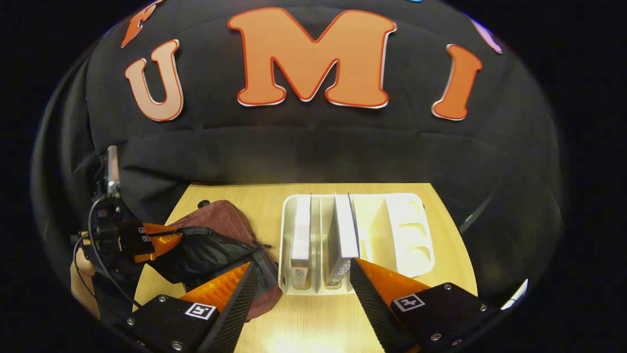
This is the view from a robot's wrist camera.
camera-to-pixel (x=413, y=282) distance = 8.8 centimetres.
the bag located at (x=219, y=215) or the bookshelf located at (x=413, y=231) in front = The bookshelf.
pixel (x=354, y=282) camera distance = 12.6 centimetres.
closer one (pixel (x=336, y=318), pixel (x=242, y=190)) = Pixel (x=336, y=318).
camera depth of pixel (x=273, y=309) = 34.4 centimetres.
camera-to-pixel (x=228, y=172) distance = 62.4 centimetres.
